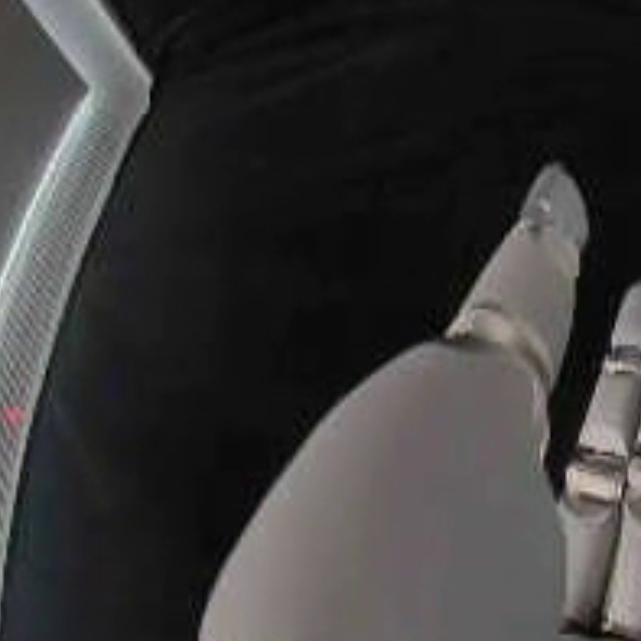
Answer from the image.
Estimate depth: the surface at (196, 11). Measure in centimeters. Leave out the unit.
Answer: 153.2
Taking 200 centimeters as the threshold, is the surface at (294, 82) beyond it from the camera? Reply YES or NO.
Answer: NO
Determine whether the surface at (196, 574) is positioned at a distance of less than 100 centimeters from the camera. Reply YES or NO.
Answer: YES
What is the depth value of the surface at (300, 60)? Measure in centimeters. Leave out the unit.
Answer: 115.7
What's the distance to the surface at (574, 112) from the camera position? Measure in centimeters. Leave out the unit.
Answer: 63.0
